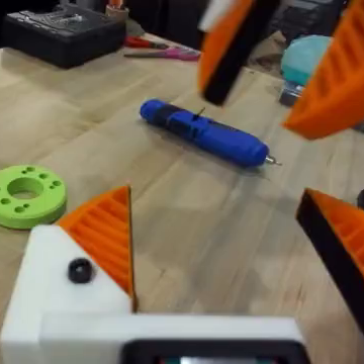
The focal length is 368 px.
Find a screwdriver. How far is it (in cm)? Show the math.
Position in the image: (206, 132)
Edge pixels: (140, 108), (275, 162)
Apparent span = sqrt((275 - 140)^2 + (162 - 108)^2) = 145 px
Actual span: about 22.4 cm
Distance = focal length * actual span / apparent span = 368 * 22.4 / 145 = 56.8 cm
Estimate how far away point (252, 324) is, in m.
0.101
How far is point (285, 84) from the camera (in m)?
0.774
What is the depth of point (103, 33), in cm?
77.9
